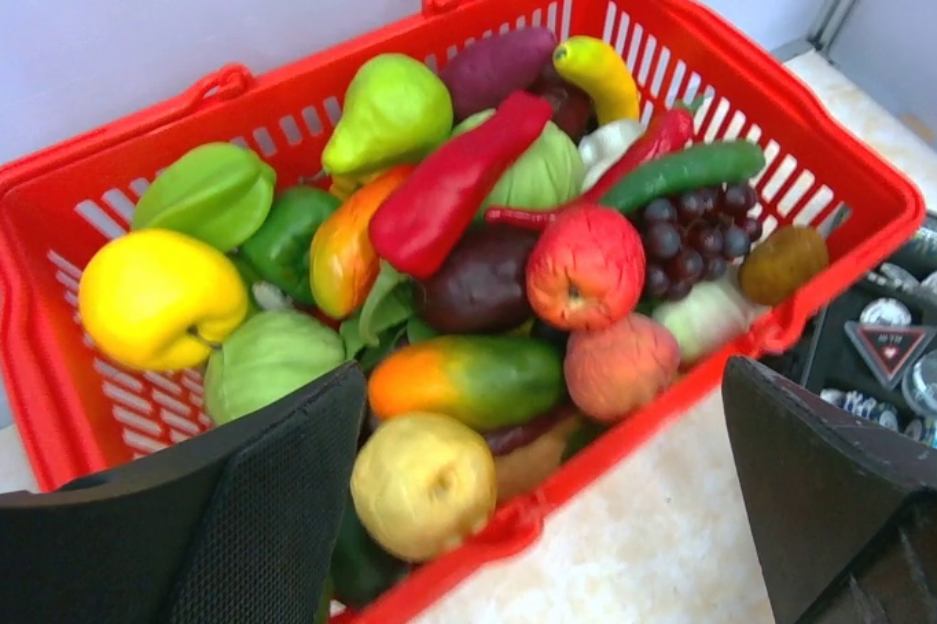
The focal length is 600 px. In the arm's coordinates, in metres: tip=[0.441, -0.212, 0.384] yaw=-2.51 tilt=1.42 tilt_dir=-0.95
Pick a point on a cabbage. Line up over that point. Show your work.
Cabbage: at (280, 352)
Where the gripper would land: (534, 492)
Gap right in the image ≈ -0.139 m
Gap up in the image ≈ 0.082 m
Image right, in the arm's axes = (cos(yaw), sin(yaw)) = (cos(-2.51), sin(-2.51)) = (-0.807, -0.590)
Image up, in the arm's axes = (-sin(yaw), cos(yaw)) = (0.590, -0.807)
Move = gap right · image right + gap up · image up = -0.139 · (-0.807, -0.590) + 0.082 · (0.590, -0.807) = (0.161, 0.016) m
New position = tip + move = (0.441, -0.212) + (0.161, 0.016) = (0.602, -0.196) m
Length of the move = √(0.161² + 0.016²) = 0.162 m
Lined up already (within 0.02 m)? 0.162 ≥ 0.02, so no
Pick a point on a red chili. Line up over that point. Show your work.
Red chili: at (422, 219)
Where the gripper would land: (534, 492)
Gap right in the image ≈ -0.062 m
Gap up in the image ≈ 0.143 m
Image right, in the arm's axes = (cos(yaw), sin(yaw)) = (cos(-2.51), sin(-2.51)) = (-0.807, -0.590)
Image up, in the arm's axes = (-sin(yaw), cos(yaw)) = (0.590, -0.807)
Move = gap right · image right + gap up · image up = -0.062 · (-0.807, -0.590) + 0.143 · (0.590, -0.807) = (0.134, -0.079) m
New position = tip + move = (0.441, -0.212) + (0.134, -0.079) = (0.575, -0.291) m
Length of the move = √(0.134² + (-0.079)²) = 0.156 m
Lined up already (within 0.02 m)? 0.156 ≥ 0.02, so no
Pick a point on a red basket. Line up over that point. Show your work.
Red basket: at (102, 414)
Where the gripper would land: (534, 492)
Gap right in the image ≈ -0.206 m
Gap up in the image ≈ 0.037 m
Image right, in the arm's axes = (cos(yaw), sin(yaw)) = (cos(-2.51), sin(-2.51)) = (-0.807, -0.590)
Image up, in the arm's axes = (-sin(yaw), cos(yaw)) = (0.590, -0.807)
Move = gap right · image right + gap up · image up = -0.206 · (-0.807, -0.590) + 0.037 · (0.590, -0.807) = (0.188, 0.092) m
New position = tip + move = (0.441, -0.212) + (0.188, 0.092) = (0.629, -0.120) m
Length of the move = √(0.188² + 0.092²) = 0.209 m
Lined up already (within 0.02 m)? 0.209 ≥ 0.02, so no
